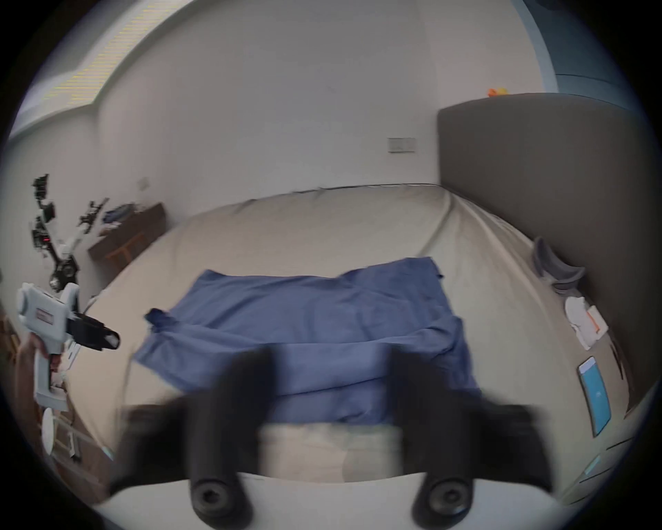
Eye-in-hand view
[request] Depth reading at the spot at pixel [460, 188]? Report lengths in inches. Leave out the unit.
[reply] 33.3
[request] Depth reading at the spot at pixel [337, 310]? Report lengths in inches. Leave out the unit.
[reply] 13.9
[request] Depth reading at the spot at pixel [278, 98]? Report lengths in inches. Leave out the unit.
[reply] 35.2
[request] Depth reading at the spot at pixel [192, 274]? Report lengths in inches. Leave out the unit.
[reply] 22.0
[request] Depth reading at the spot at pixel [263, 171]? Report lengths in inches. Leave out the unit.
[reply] 46.2
